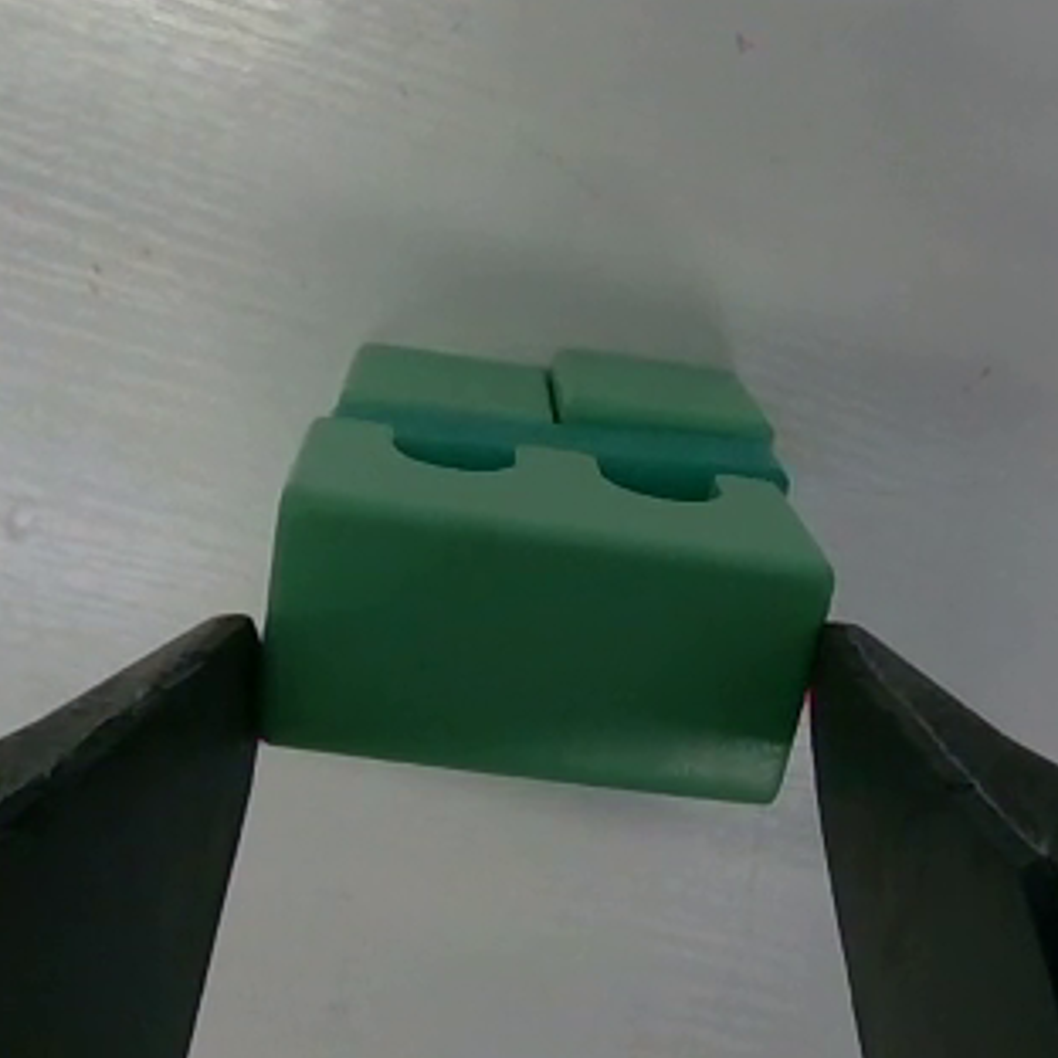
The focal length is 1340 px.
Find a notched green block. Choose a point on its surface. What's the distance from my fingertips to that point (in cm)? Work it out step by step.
Where the fingertips would meet: pixel (530, 653), depth: about 14.9 cm
Notched green block: pixel (540, 618), depth: about 14.1 cm
Ahead = object depth - fingertip depth = 14.1 - 14.9 = -0.8 cm
Right of the fingertips: about 0.1 cm
Down from the fingertips: about -0.5 cm
Straight-line distance = sqrt(ahead^2 + right^2 + down^2) = sqrt((-0.8)^2 + 0.1^2 + (-0.5)^2) = 0.9 cm
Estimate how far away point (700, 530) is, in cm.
14.4
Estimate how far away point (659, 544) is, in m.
0.14
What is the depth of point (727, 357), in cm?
21.1
